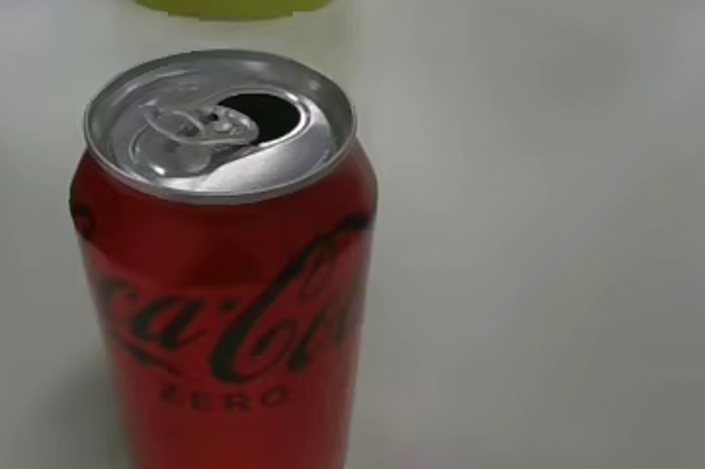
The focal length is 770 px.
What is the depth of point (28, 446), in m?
0.246
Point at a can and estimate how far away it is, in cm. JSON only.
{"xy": [225, 243], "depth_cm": 14.4}
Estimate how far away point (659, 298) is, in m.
0.308
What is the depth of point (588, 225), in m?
0.338
